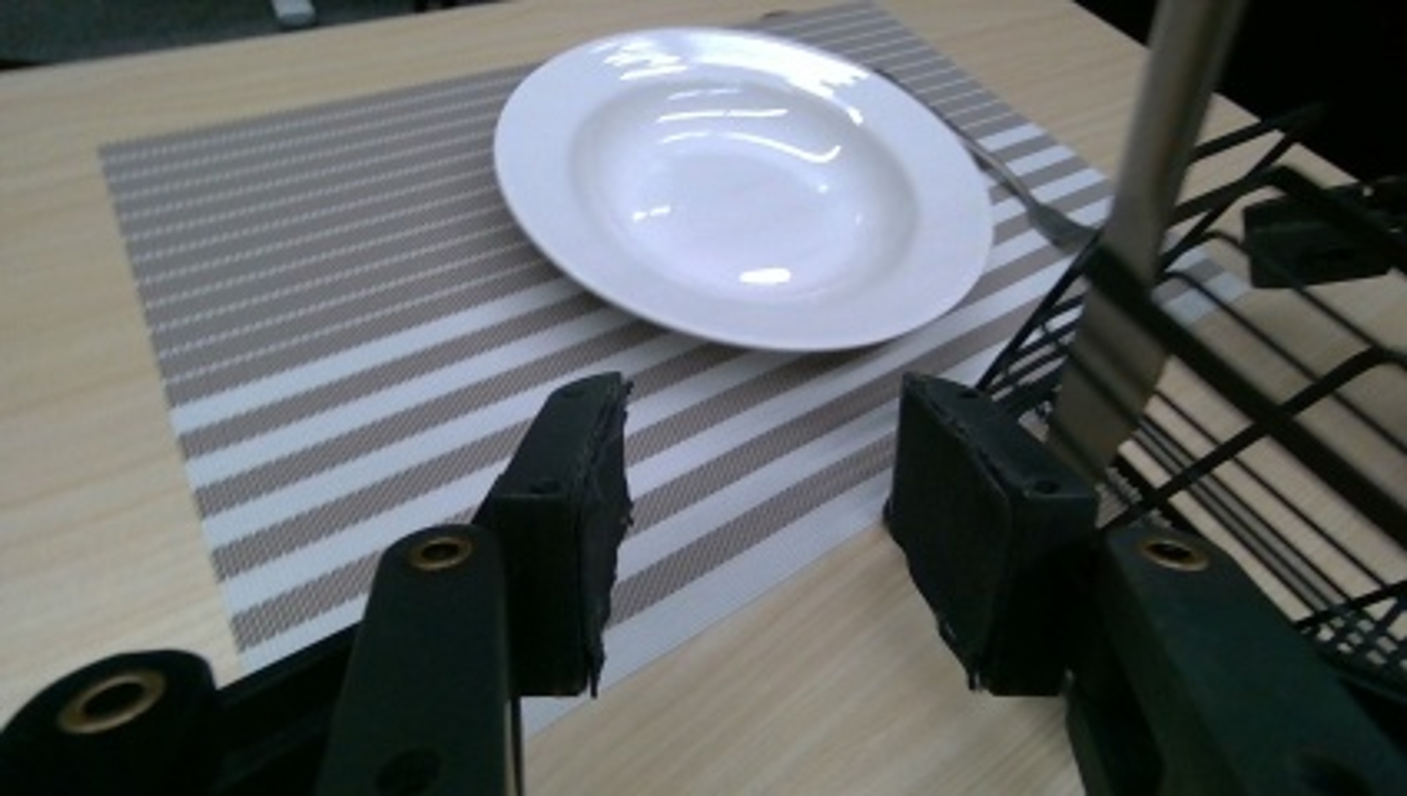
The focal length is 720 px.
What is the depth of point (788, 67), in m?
0.36
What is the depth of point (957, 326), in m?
0.32
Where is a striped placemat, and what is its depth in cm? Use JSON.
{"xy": [373, 330], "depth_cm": 26.7}
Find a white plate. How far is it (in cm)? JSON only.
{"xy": [741, 187], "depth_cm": 33.7}
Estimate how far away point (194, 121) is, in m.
0.32
